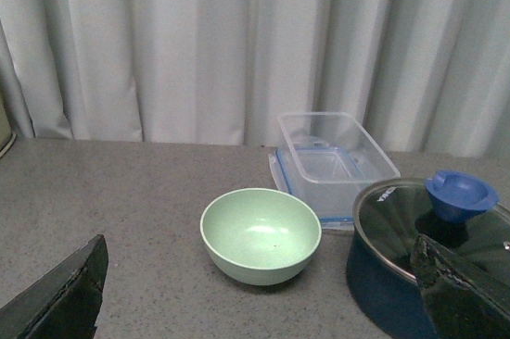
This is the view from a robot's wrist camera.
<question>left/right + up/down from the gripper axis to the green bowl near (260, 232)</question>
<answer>Right 4.0 centimeters, then down 24.8 centimeters</answer>
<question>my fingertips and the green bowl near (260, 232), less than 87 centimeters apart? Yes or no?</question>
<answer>Yes</answer>
